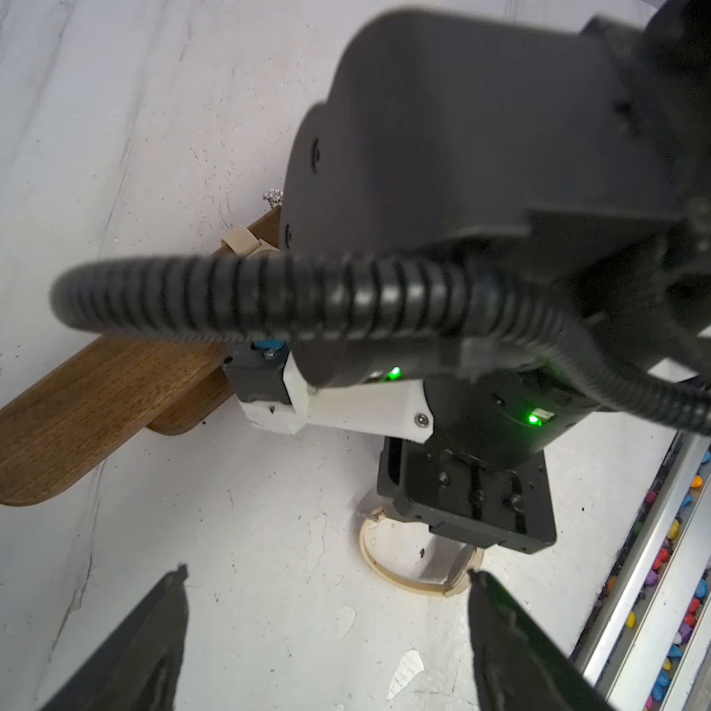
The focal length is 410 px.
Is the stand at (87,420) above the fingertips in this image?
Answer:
yes
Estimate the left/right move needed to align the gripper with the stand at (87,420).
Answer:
12.7cm to the left
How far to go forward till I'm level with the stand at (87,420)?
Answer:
11.5cm
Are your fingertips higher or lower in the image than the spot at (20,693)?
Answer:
higher
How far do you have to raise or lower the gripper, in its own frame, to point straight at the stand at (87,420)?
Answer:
3.3cm down
